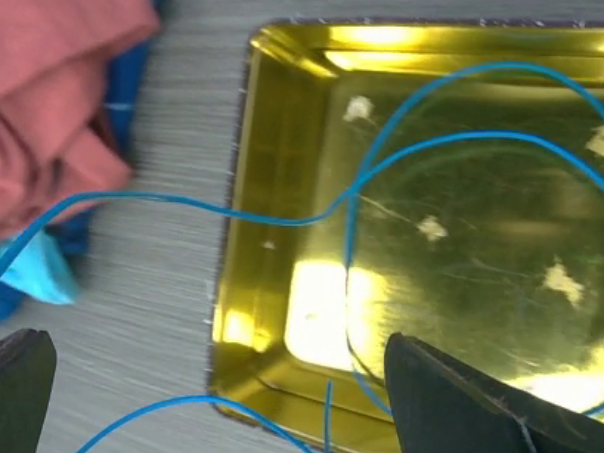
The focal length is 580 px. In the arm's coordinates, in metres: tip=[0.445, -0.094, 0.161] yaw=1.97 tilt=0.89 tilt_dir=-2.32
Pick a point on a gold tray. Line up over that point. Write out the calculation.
Gold tray: at (493, 256)
Spot straight below the gripper: (352, 288)
Offset right in the picture ≈ 0.062 m
Offset up in the picture ≈ 0.017 m
Picture right, in the arm's axes = (cos(yaw), sin(yaw)) = (cos(1.97), sin(1.97)) = (-0.389, 0.921)
Picture up, in the arm's axes = (-sin(yaw), cos(yaw)) = (-0.921, -0.389)
Move = offset right × picture right + offset up × picture up = 0.062 × (-0.389, 0.921) + 0.017 × (-0.921, -0.389) = (-0.040, 0.050) m
Target = tip + move = (0.445, -0.094) + (-0.040, 0.050) = (0.405, -0.044) m
Length of the move = √((-0.040)² + 0.050²) = 0.064 m
Lined up before moving (within 0.02 m)? 0.064 ≥ 0.02, so no
